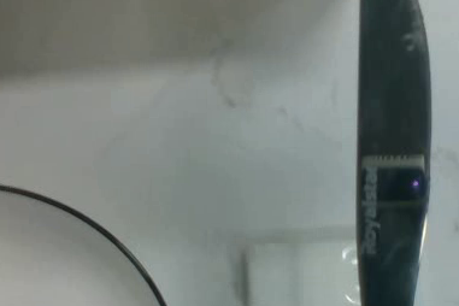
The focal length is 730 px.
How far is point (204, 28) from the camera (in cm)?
31.6
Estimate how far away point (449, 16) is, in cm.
31.3
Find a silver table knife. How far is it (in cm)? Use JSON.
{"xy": [392, 215], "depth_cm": 17.3}
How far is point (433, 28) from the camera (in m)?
0.314
